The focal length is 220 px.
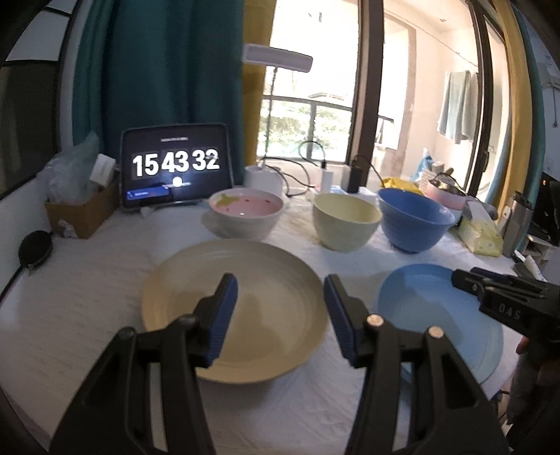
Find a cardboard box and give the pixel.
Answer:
[82,210]

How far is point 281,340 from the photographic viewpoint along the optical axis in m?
0.183

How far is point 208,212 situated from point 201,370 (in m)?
0.316

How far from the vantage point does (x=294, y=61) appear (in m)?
0.345

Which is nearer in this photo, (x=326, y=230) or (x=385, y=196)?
(x=326, y=230)

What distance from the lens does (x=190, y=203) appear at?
0.426 meters

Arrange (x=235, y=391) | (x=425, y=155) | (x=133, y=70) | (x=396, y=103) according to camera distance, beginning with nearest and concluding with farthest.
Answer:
(x=235, y=391)
(x=133, y=70)
(x=425, y=155)
(x=396, y=103)

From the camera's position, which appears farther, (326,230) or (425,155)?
(425,155)

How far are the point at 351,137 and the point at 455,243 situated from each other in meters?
0.458

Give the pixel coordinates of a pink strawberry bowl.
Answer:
[245, 212]

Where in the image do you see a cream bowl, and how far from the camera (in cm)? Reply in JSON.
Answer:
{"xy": [345, 222], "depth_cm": 28.6}

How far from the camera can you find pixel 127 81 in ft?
1.015

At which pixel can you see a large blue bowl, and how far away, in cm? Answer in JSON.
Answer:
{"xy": [415, 221], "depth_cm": 27.6}

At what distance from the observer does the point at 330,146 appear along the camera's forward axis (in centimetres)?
209.3

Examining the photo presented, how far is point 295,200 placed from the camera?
0.505 meters

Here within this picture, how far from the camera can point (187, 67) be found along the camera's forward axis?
13.94 inches

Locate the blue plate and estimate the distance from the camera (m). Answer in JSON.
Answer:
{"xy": [420, 308], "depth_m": 0.213}

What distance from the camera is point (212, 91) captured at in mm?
387

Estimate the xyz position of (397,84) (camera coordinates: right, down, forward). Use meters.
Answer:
(1.313, -1.556, 1.713)

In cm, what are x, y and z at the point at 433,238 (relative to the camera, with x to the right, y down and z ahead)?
(25.7, 2.1, 28.8)

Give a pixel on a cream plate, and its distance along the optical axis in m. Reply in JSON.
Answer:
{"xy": [266, 280], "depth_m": 0.258}

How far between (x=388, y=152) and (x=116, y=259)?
95.90 inches

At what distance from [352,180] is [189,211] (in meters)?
0.383
